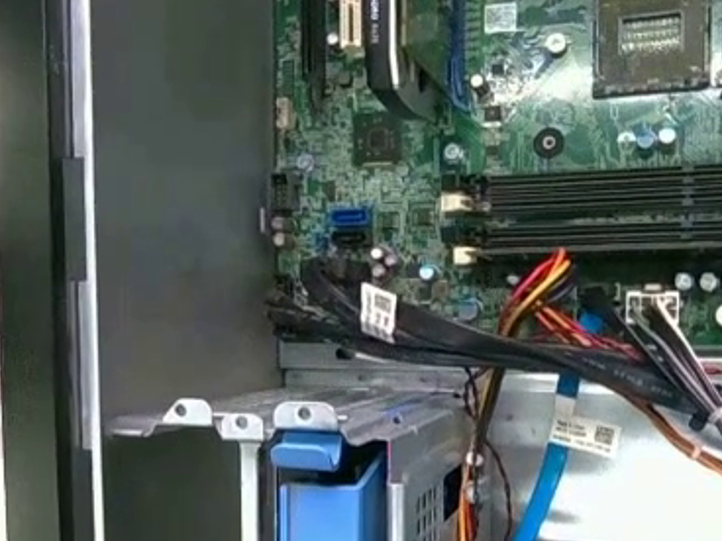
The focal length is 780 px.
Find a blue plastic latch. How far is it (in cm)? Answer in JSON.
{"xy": [307, 451], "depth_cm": 19.1}
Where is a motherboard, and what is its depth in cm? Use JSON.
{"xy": [624, 81], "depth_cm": 29.7}
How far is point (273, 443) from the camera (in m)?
0.207
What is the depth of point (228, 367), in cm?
30.3
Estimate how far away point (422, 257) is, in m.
0.328
